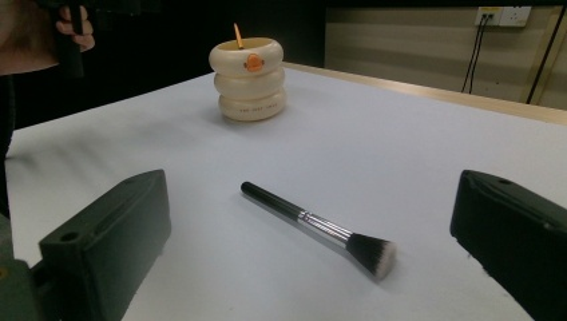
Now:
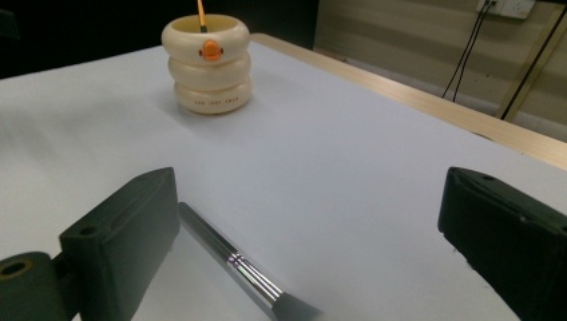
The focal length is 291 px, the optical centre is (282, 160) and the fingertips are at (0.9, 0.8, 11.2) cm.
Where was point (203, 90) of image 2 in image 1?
[247, 99]
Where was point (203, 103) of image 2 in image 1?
[248, 110]
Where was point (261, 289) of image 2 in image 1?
[333, 233]
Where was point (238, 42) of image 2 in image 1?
[274, 55]
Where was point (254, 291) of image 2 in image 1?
[326, 236]
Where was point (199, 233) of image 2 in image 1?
[267, 202]
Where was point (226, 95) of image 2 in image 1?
[267, 102]
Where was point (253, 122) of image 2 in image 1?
[292, 123]
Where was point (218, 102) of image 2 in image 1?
[260, 108]
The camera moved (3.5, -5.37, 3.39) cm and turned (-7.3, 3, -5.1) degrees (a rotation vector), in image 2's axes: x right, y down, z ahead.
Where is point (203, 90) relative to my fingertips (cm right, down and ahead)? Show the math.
Same point in image 1: (247, 99)
Lens distortion: small
Corrected for the turn = (247, 99) rotated by (7.3, -3, 5.1) degrees = (237, 55)
Disparity in y = 55 - 90 = -35 px
Pixels from centre = 55 - 160 = -105 px
Depth = (focal length × move down - pixels from centre × move ahead) / disparity = (291 × (-5.37) - (-105) × 3.39) / (-35) = (-1562.67 - (-355.95)) / (-35) = -1206.72 / (-35) = 34.5 cm
Right of the camera = (x - centre x) × depth / focal length = (203 - 282) × 34.5 / 291 = -9.4 cm
Down from the camera = (y - centre y) × depth / focal length = (90 - 160) × 34.5 / 291 = -8.3 cm
Offset = (right, down, depth) - fingertips = (-9.4, -8.3, 34.5) - (0.9, 0.8, 11.2) = (-10.3, -9.1, 23.3) cm
Between the fingers? no
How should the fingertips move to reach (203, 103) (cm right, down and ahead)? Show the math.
Same point in image 1: (248, 110)
Lens distortion: small
Corrected for the turn = (248, 110) rotated by (7.3, -3, 5.1) degrees = (238, 67)
Disparity in y = 67 - 103 = -36 px
Pixels from centre = 67 - 160 = -93 px
Depth = (focal length × move down - pixels from centre × move ahead) / disparity = (291 × (-5.37) - (-93) × 3.39) / (-36) = (-1562.67 - (-315.27)) / (-36) = -1247.4 / (-36) = 34.7 cm
Right of the camera = (x - centre x) × depth / focal length = (203 - 282) × 34.7 / 291 = -9.4 cm
Down from the camera = (y - centre y) × depth / focal length = (103 - 160) × 34.7 / 291 = -6.8 cm
Offset = (right, down, depth) - fingertips = (-9.4, -6.8, 34.7) - (0.9, 0.8, 11.2) = (-10.3, -7.6, 23.5) cm
Between the fingers? no
